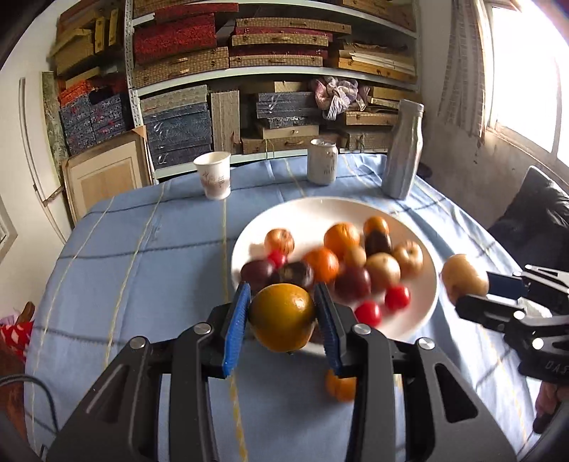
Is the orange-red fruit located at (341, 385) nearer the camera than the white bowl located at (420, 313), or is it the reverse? The orange-red fruit
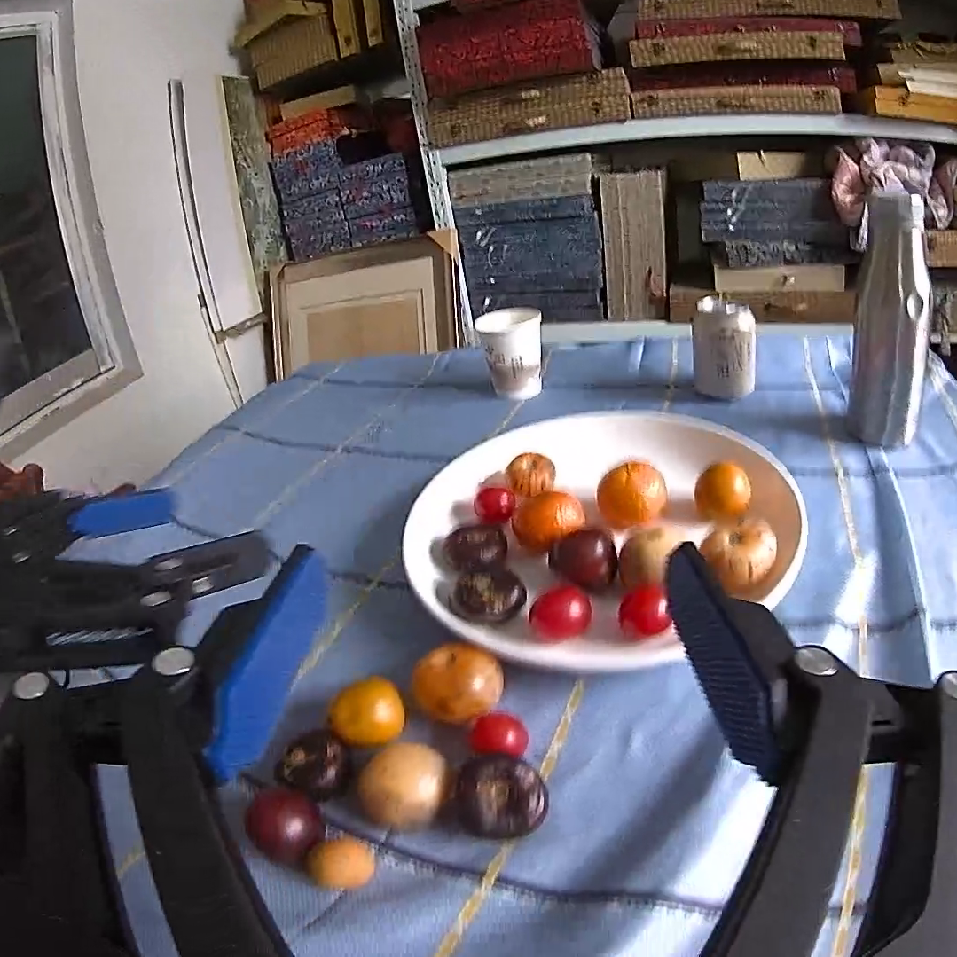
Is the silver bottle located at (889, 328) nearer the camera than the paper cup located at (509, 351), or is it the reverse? The silver bottle
